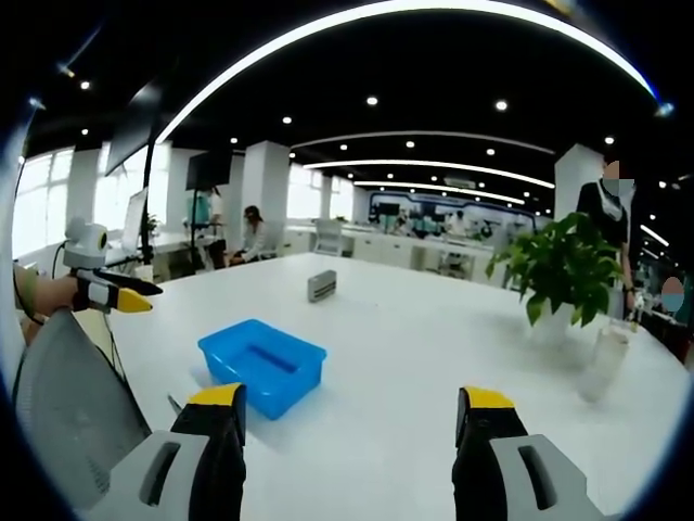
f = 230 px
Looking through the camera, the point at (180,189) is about 3.21 metres away.
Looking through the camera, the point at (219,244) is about 2.29 metres away.
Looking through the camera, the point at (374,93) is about 2.21 metres away.
